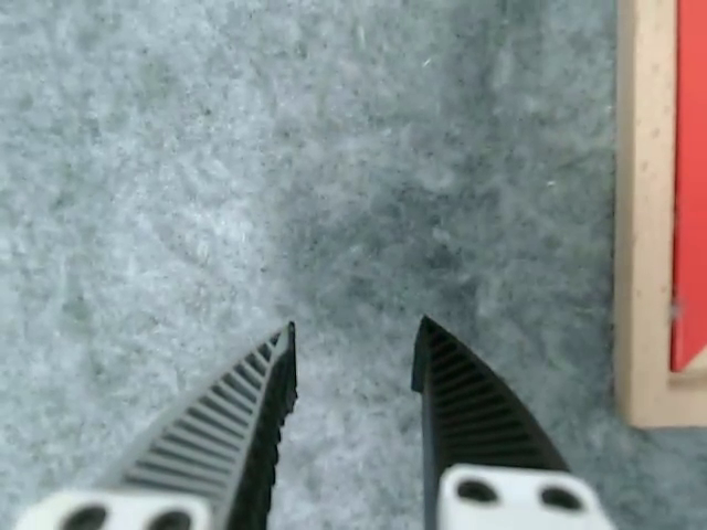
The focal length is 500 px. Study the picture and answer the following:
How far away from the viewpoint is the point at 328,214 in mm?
134

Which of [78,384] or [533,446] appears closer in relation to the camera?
[533,446]

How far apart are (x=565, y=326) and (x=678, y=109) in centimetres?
5.9

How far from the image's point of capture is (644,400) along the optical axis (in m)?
0.13

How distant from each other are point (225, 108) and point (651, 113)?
10.4 centimetres

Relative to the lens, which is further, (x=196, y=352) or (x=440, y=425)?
(x=196, y=352)

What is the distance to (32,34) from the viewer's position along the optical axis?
0.440ft

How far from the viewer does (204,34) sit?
13.1 centimetres

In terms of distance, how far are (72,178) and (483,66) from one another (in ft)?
0.37

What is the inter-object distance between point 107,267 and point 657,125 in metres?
0.14

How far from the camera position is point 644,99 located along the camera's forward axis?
0.12 meters

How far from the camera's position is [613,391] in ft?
0.44

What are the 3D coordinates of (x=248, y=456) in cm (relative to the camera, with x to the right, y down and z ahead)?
(-1.7, 3.1, 8.4)

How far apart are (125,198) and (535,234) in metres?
0.11

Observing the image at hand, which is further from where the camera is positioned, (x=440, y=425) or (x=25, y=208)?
(x=25, y=208)

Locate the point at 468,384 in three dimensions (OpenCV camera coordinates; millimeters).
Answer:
(24, 24, 102)

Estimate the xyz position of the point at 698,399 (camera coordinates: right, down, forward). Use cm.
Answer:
(8.8, 3.3, 12.6)

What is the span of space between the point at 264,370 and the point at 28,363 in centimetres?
8.4

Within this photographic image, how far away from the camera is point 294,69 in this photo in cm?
13.1

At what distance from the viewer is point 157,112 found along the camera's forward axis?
134 mm

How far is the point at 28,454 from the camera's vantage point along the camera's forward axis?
0.485 ft
